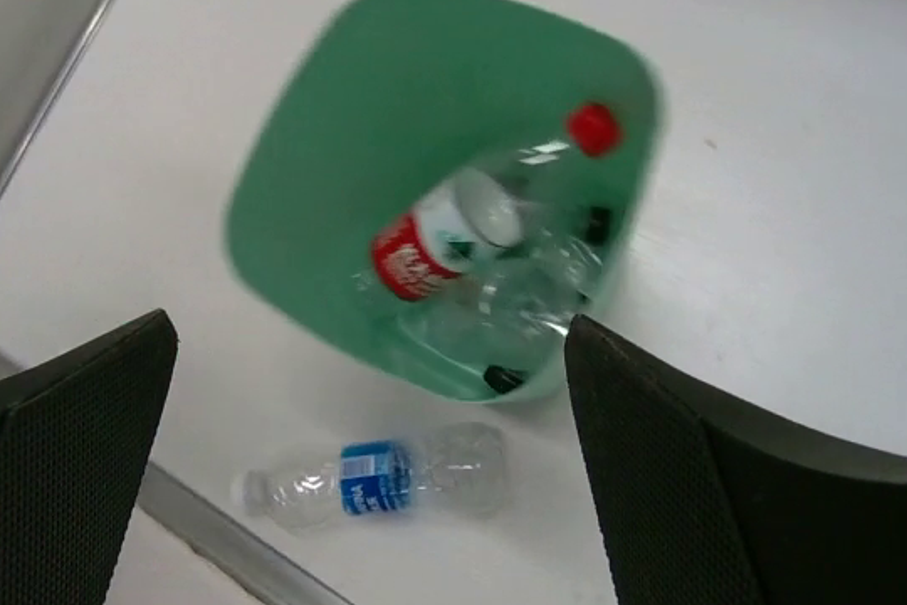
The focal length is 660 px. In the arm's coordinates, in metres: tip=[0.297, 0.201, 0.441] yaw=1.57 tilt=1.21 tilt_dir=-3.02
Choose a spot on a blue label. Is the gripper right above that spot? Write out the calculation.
Blue label: at (373, 476)
Spot straight below the gripper: (540, 422)
Error right in the picture ≈ -0.123 m
Error up in the picture ≈ -0.043 m
Picture right, in the arm's axes = (cos(yaw), sin(yaw)) = (cos(1.57), sin(1.57)) = (0.001, 1.000)
Picture up, in the arm's axes = (-sin(yaw), cos(yaw)) = (-1.000, 0.001)
Move = error right × picture right + error up × picture up = -0.123 × (0.001, 1.000) + (-0.043) × (-1.000, 0.001) = (0.043, -0.123) m
New position = tip + move = (0.297, 0.201) + (0.043, -0.123) = (0.340, 0.078) m
Distance to move = √(0.043² + (-0.123)²) = 0.130 m
Lined up (within 0.02 m)? 0.130 ≥ 0.02, so no
